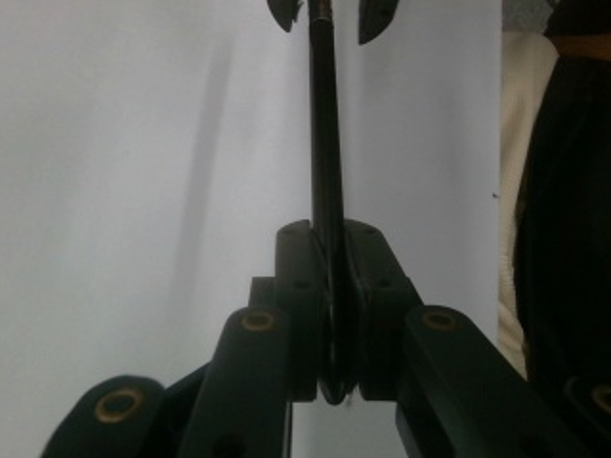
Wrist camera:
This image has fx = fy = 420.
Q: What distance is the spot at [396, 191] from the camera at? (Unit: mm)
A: around 178 millimetres
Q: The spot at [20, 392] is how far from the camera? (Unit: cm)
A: around 13.9 centimetres
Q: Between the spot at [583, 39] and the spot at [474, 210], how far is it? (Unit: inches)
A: around 10.1 inches
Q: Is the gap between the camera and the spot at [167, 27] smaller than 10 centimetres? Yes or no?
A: no
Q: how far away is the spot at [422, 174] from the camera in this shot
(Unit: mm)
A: around 182 millimetres
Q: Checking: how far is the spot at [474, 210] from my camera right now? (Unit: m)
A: around 0.180 metres
